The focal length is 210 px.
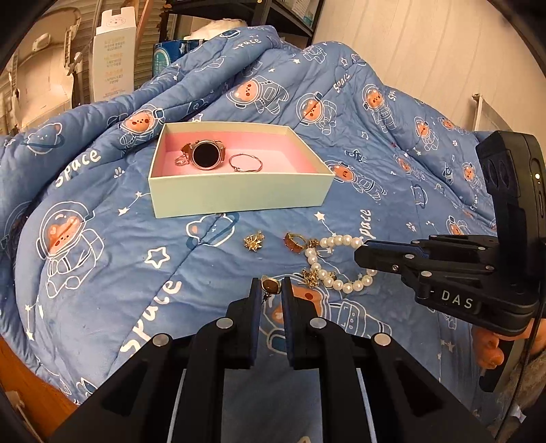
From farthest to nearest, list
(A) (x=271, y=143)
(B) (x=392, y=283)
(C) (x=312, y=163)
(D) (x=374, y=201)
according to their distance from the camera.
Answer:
(A) (x=271, y=143) > (D) (x=374, y=201) > (C) (x=312, y=163) > (B) (x=392, y=283)

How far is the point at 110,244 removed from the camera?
0.484 ft

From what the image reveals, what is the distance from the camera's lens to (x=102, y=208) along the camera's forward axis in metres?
0.17

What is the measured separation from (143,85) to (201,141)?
276mm

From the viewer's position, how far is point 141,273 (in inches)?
5.65

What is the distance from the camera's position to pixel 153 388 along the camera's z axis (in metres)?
0.04

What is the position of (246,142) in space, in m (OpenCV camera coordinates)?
(-0.042, -0.141, 0.319)

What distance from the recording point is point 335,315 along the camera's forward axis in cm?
16.2

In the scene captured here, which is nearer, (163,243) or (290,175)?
(163,243)

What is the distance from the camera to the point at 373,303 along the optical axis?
178 millimetres

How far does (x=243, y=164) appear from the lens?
0.29m

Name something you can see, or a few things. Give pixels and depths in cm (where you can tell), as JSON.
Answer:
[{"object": "watch", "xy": [206, 155], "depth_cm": 25.3}, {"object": "thin bangle", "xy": [246, 163]}, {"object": "pale green box", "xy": [239, 194], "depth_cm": 20.7}, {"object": "amber ring", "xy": [295, 243]}, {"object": "brown-stone earring", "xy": [271, 285]}, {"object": "small ring", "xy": [181, 159]}]

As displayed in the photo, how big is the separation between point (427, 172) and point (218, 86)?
0.60m

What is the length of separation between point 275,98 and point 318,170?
0.20m

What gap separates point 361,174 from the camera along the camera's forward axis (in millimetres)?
361

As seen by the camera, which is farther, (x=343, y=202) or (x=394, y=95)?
(x=394, y=95)

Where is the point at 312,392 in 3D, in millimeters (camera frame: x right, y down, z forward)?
(28, 114, 111)

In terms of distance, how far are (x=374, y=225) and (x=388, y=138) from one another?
0.36 metres
